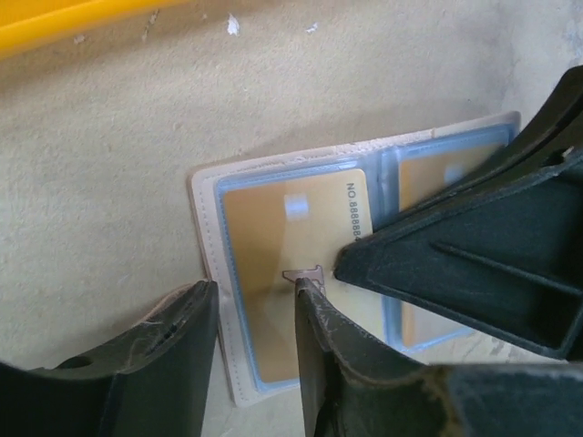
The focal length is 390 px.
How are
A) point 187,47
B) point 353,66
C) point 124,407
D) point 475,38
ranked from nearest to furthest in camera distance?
point 124,407
point 187,47
point 353,66
point 475,38

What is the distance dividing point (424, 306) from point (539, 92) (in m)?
0.22

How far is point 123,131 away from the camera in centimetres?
12.6

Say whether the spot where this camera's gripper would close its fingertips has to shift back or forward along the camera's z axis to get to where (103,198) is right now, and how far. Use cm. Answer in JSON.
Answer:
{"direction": "back", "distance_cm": 2.2}

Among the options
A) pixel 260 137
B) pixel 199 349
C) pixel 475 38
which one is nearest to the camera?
pixel 199 349

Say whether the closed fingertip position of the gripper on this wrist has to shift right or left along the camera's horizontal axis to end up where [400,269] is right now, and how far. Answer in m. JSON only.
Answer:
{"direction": "right", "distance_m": 0.053}

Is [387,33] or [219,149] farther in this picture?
[387,33]

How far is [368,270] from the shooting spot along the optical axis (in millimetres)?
143

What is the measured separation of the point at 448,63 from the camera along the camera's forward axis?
0.21 m

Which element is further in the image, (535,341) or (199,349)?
(535,341)

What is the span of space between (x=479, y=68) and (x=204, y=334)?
0.22m

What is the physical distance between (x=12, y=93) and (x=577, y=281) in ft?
0.60

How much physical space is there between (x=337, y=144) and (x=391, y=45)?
0.188ft

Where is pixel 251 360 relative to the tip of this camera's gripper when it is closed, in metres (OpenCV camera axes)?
(-0.003, 0.033, 0.015)

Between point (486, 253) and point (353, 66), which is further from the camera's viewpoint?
point (353, 66)

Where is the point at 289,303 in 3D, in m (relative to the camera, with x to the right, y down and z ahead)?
(-0.001, 0.036, 0.165)

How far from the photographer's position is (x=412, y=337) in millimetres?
202

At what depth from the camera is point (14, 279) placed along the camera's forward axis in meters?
0.11

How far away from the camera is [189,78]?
0.14 metres

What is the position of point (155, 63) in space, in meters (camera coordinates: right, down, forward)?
(-0.046, -0.052, 0.129)

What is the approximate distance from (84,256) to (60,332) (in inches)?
1.03

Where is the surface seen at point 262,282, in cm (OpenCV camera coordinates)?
(-1.2, 2.6, 15.9)

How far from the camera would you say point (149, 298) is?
138 mm

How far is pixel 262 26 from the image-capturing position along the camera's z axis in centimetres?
14.9

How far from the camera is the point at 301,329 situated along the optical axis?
0.12 metres

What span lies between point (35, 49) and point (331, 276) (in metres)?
0.13

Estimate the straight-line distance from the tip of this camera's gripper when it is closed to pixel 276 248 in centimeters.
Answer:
2.0
